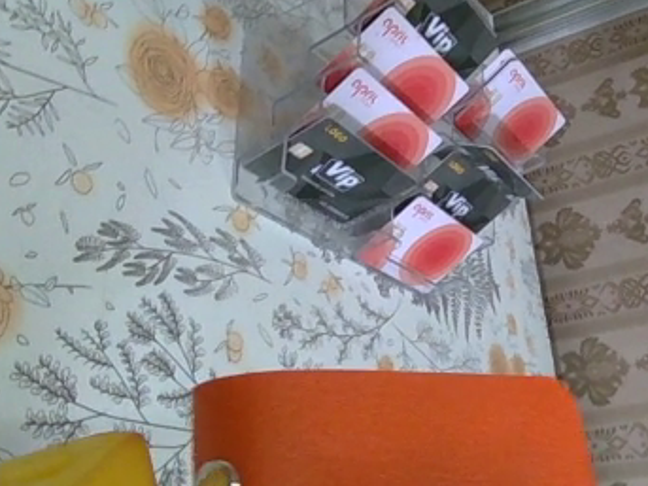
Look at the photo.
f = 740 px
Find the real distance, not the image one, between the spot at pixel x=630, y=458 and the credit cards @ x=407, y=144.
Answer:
around 45.6 cm
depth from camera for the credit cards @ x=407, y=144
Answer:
around 40.6 cm
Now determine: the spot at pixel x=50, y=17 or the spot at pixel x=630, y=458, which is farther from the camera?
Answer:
the spot at pixel x=630, y=458
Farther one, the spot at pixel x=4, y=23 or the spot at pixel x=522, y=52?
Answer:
the spot at pixel x=522, y=52
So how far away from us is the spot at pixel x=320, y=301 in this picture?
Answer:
around 40.8 cm
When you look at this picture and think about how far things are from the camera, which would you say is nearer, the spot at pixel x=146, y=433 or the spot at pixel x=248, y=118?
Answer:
the spot at pixel x=146, y=433
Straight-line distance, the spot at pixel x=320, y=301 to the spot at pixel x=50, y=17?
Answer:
around 19.2 cm
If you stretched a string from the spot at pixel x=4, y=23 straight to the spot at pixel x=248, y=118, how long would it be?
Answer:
around 13.3 cm
